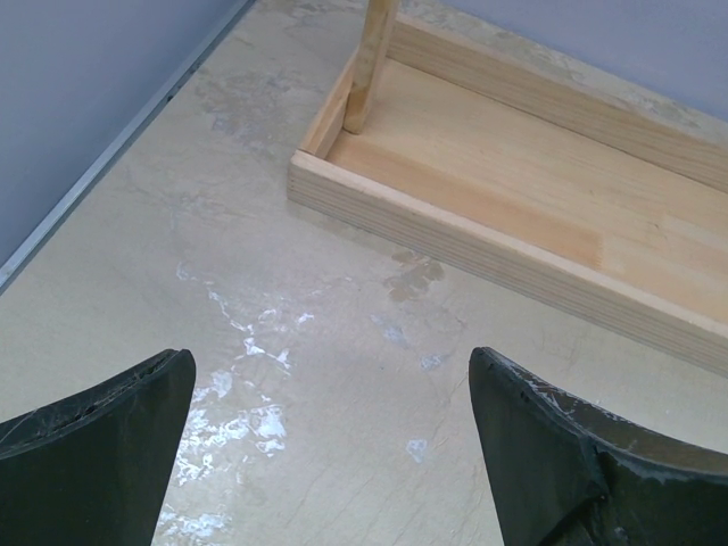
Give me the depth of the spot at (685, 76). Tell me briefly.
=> It's about 59 centimetres away.
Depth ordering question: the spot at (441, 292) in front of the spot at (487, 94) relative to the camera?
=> yes
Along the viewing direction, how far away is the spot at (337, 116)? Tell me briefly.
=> 44 centimetres, roughly.
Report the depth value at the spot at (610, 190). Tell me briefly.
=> Around 51 centimetres.
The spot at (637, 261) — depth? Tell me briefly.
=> Roughly 48 centimetres from the viewpoint.
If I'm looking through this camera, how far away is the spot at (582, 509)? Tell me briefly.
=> The camera is 8 centimetres from the spot at (582, 509).
